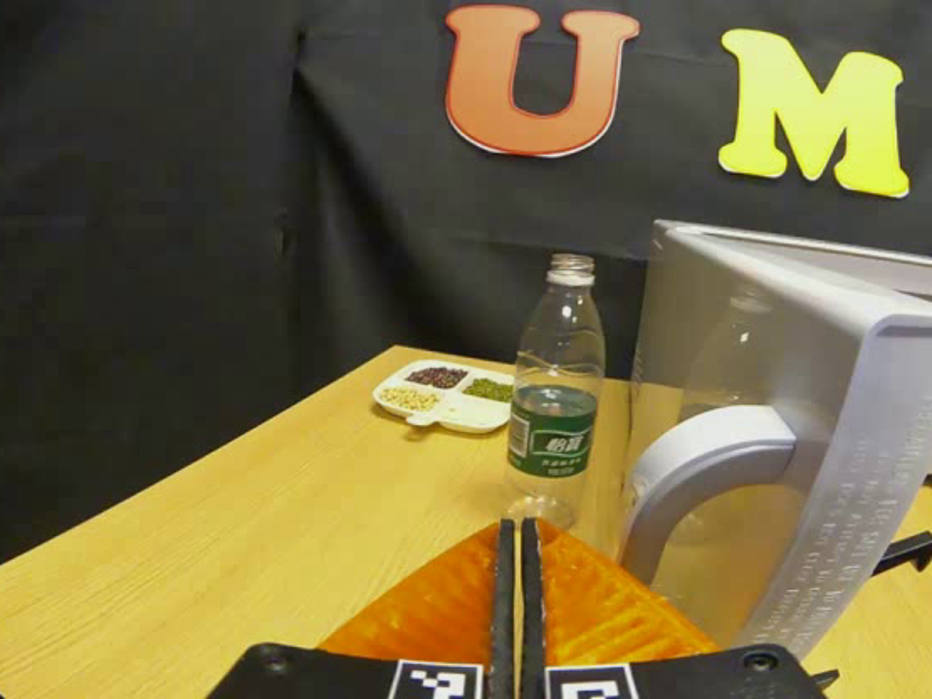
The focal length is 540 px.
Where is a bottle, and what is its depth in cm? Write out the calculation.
Position in the image: (561, 343)
Opposite edges: (514, 382), (598, 396)
Size in the image = sqrt((598 - 514)^2 + (396 - 382)^2) = 85 px
Physical size ≈ 5.6 cm
Distance from the camera = focal length * physical size / size in the image = 540 * 5.6 / 85 = 35.6 cm
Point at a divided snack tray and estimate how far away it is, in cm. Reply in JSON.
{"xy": [434, 402], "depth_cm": 52.4}
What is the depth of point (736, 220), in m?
0.78
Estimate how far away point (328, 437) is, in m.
0.44
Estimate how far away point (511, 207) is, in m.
0.79
